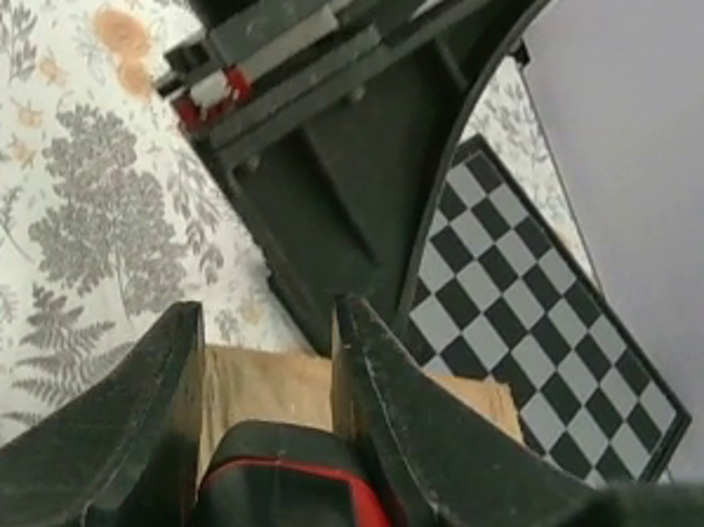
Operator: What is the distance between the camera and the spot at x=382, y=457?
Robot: Approximately 86 millimeters.
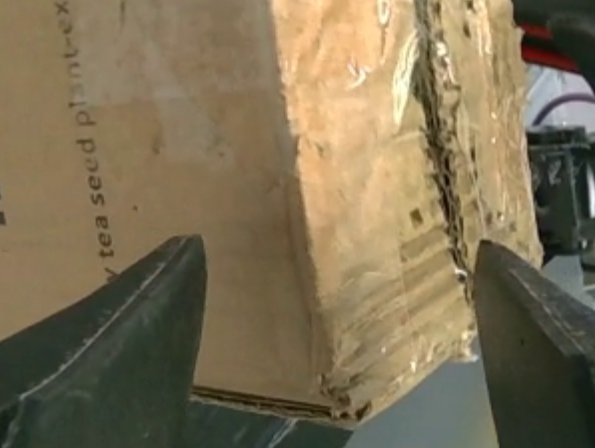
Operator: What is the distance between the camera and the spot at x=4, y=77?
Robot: Approximately 193 millimeters.
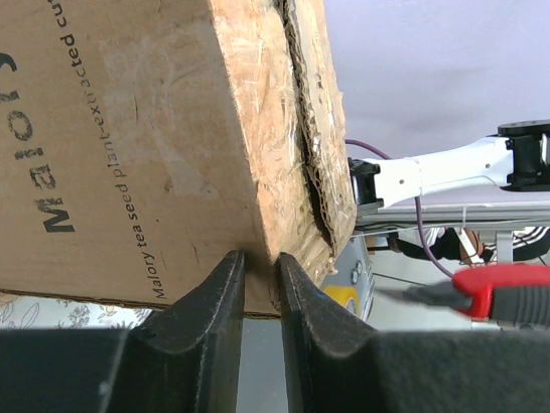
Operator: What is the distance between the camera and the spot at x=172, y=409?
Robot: Approximately 48 millimeters.
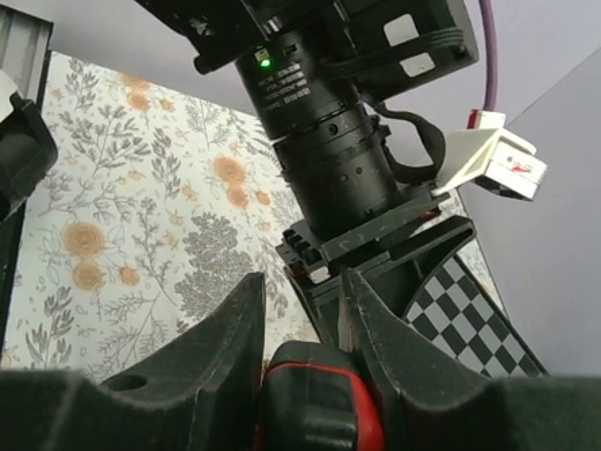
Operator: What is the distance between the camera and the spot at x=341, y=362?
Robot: Approximately 94 millimeters.
